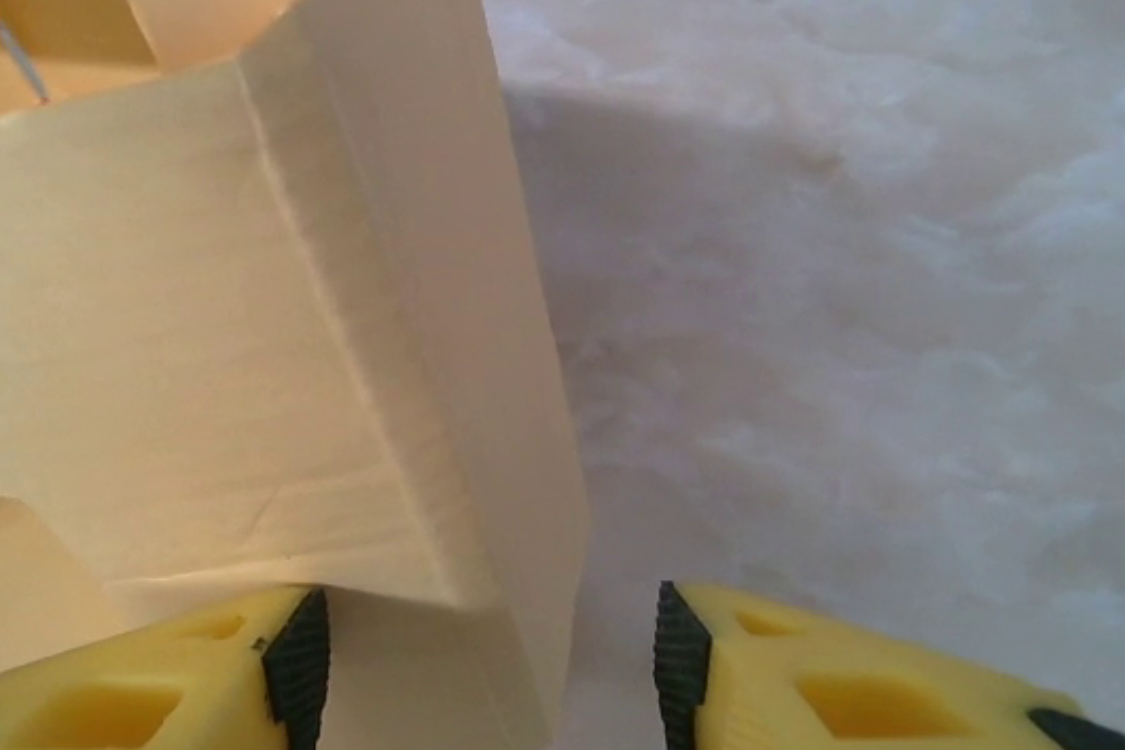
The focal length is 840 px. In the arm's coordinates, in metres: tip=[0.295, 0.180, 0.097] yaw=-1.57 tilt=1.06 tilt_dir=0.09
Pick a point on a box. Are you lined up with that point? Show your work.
Box: pixel (234, 325)
Spot straight below the gripper: (491, 625)
Gap right in the picture ≈ -0.016 m
Gap up in the picture ≈ 0.017 m
Picture right, in the arm's axes = (cos(yaw), sin(yaw)) = (cos(-1.57), sin(-1.57)) = (0.001, -1.000)
Picture up, in the arm's axes = (-sin(yaw), cos(yaw)) = (1.000, 0.001)
Move = gap right · picture right + gap up · picture up = -0.016 · (0.001, -1.000) + 0.017 · (1.000, 0.001) = (0.017, 0.016) m
Target = tip + move = (0.295, 0.180) + (0.017, 0.016) = (0.312, 0.196) m
Distance to move = √(0.017² + 0.016²) = 0.023 m
Lined up (within 0.02 m)? 0.023 ≥ 0.02, so no
